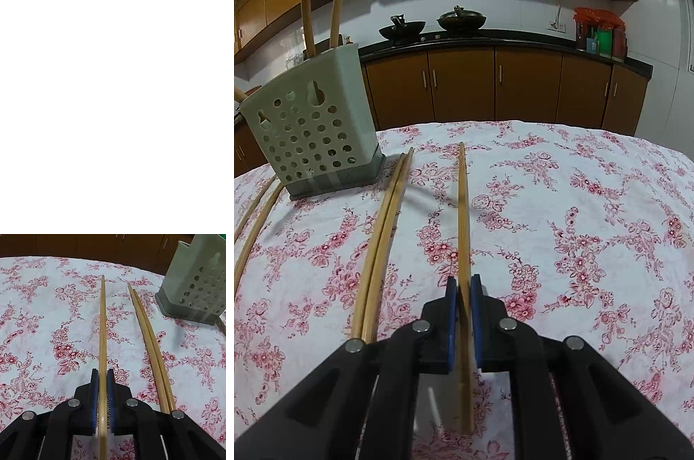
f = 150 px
**Please compare the perforated holder located at (202, 286) and the point at (155, 261) and say which is nearer to the camera.**
That's the perforated holder located at (202, 286).

**Give me the range from the camera to the floral tablecloth located at (6, 336). I need it in millimetres.**
It's about 128 mm away.

**Report the depth value at the point at (120, 254). I need it in millimetres.**
Maybe 1126 mm.

**Is the point at (184, 275) or is the point at (83, 257) the farther one from the camera?**
That would be the point at (83, 257).

